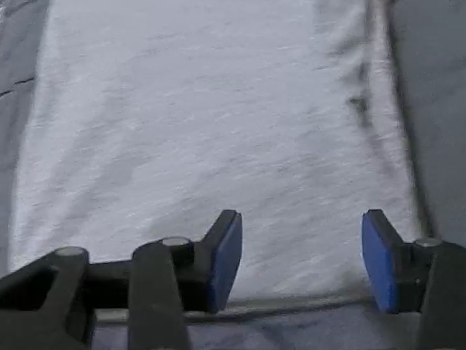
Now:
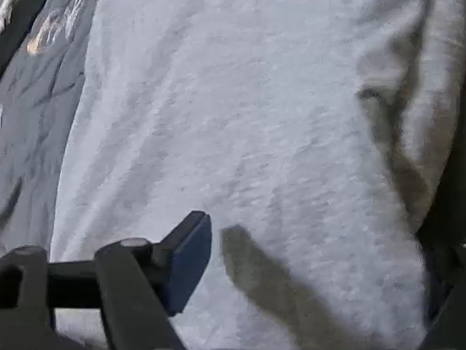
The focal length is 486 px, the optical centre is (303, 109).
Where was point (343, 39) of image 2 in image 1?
[312, 63]
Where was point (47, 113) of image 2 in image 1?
out of view
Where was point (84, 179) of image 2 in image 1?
[53, 169]
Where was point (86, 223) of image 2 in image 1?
[62, 206]
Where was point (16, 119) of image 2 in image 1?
out of view
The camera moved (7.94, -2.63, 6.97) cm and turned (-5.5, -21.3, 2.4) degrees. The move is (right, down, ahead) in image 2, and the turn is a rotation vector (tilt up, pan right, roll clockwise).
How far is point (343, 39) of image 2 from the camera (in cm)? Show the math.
In image 1: (312, 63)
Lens distortion: small
Without the rotation = (312, 63) rotated by (5.5, 21.3, -2.4) degrees = (501, 5)
Parallax in x = 501 − 343 = 158 px
Pixels from centre = 501 − 303 = 198 px
Depth = (focal length × move right − pixels from centre × move ahead) / parallax = (486 × 7.94 − 198 × 6.97) / 158 = (3858.84 − 1380.06) / 158 = 2478.78 / 158 = 15.7 cm
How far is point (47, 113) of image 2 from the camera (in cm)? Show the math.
In image 1: out of view, so can't triangulate
Depth by eye ≈ 40.3 cm
